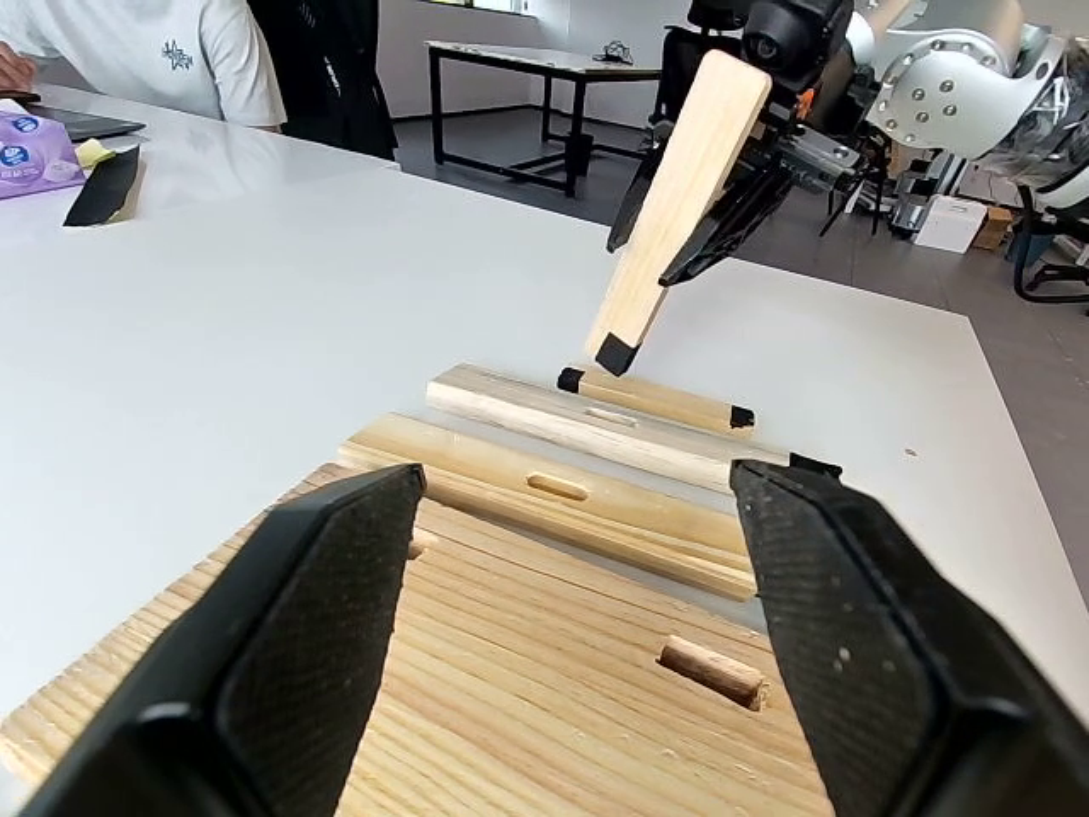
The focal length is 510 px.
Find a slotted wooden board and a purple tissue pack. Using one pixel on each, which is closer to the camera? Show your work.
Slotted wooden board: at (528, 702), depth ≈ 17.1 cm
Purple tissue pack: at (39, 162), depth ≈ 50.0 cm
Compare the depths: 17.1 < 50.0
Closer to the camera: slotted wooden board
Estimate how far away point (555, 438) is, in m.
0.31
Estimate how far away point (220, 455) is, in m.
0.28
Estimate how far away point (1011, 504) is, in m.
0.32
